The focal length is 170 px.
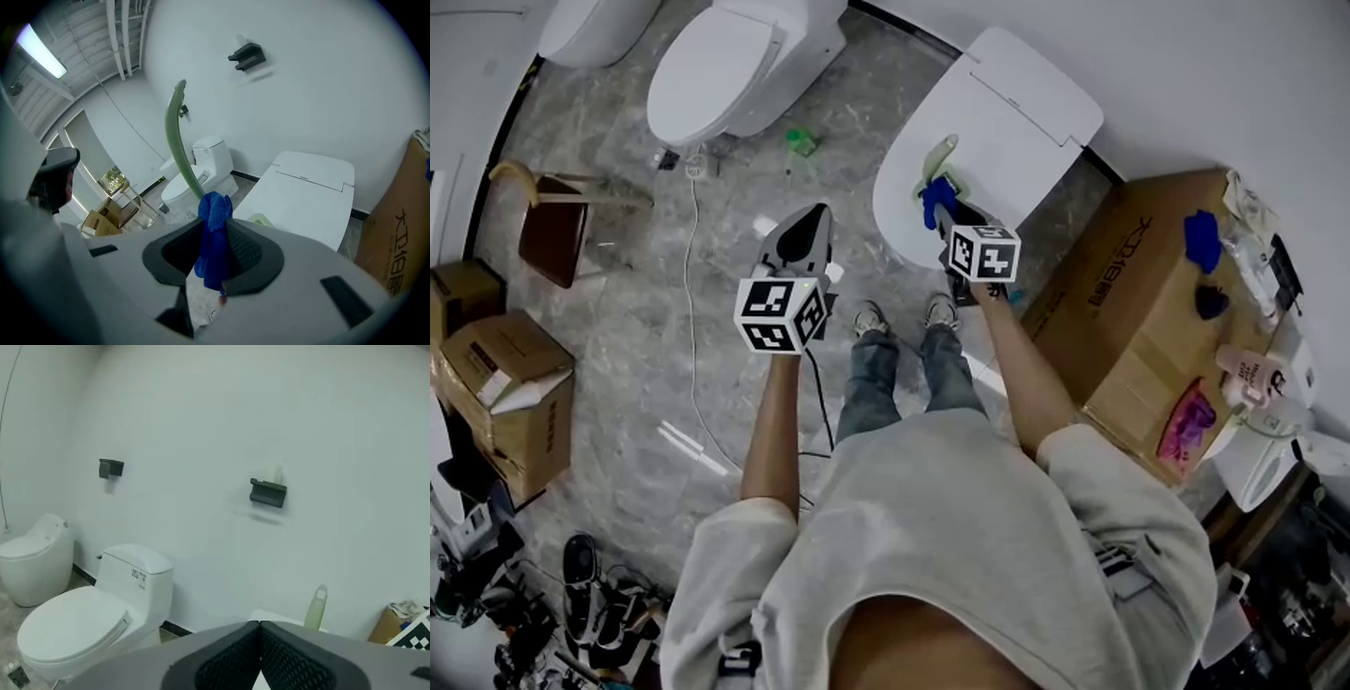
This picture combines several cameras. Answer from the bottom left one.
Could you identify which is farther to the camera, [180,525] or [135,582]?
[180,525]

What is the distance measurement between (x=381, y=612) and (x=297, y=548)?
63.0 centimetres

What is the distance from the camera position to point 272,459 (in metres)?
0.79

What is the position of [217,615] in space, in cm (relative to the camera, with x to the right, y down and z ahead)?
(-0.5, 58.9, 95.1)

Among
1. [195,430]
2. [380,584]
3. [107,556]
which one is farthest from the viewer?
[195,430]

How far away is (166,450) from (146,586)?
769 mm

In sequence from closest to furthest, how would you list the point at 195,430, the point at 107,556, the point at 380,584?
1. the point at 380,584
2. the point at 107,556
3. the point at 195,430

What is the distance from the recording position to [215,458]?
36.07 inches

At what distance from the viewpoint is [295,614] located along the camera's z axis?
29.88 inches

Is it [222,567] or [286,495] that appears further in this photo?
[222,567]

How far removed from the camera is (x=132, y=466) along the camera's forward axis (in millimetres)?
1169

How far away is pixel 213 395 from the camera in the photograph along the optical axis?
0.92 m

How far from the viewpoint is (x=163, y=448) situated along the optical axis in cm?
105.7

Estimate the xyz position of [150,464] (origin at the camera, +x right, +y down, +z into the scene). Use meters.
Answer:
(-0.411, -0.331, 1.099)

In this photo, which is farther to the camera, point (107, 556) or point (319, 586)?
point (107, 556)

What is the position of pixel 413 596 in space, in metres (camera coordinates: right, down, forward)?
(1.043, 0.413, 0.466)

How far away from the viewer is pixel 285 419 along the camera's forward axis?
76.0 cm

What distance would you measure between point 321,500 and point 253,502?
33.4cm

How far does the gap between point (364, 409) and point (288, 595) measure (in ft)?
3.46

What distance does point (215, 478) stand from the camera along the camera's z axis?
36.19 inches

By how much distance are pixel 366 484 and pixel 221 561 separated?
0.85 m

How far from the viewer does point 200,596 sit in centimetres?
99.0

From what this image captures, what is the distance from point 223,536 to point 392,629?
0.98 metres
